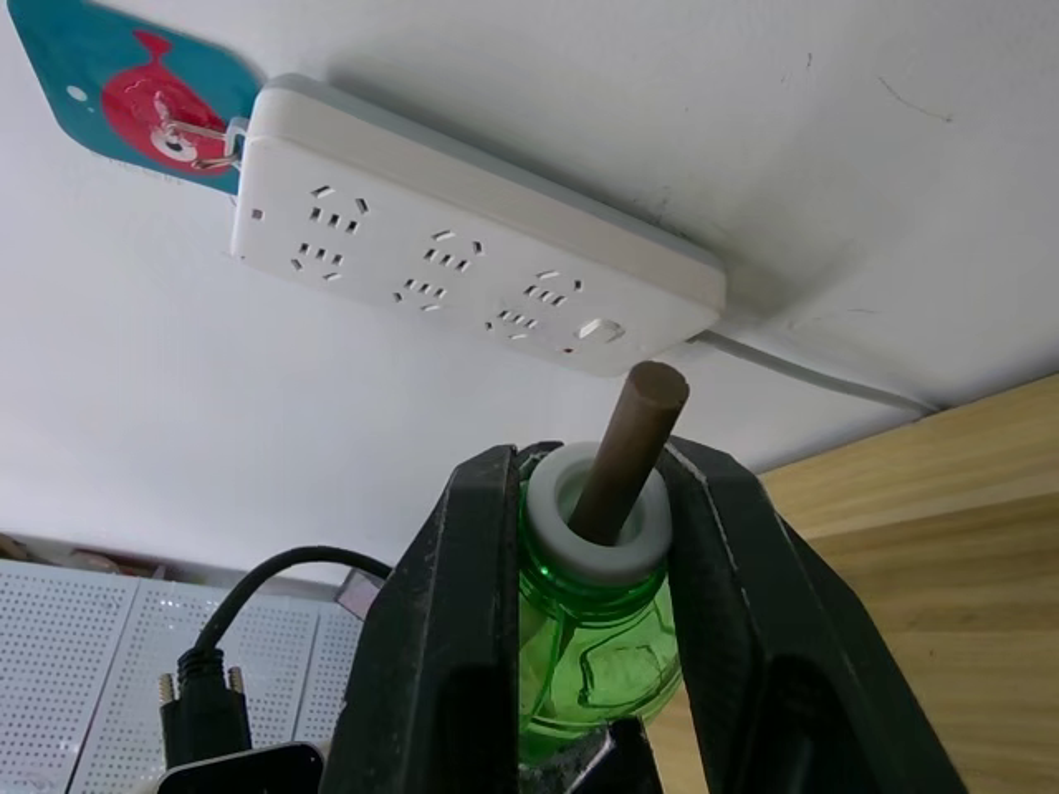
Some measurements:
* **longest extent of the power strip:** 17 centimetres
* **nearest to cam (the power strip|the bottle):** the bottle
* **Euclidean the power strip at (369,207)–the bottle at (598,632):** 16 centimetres
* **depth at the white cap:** 8 centimetres
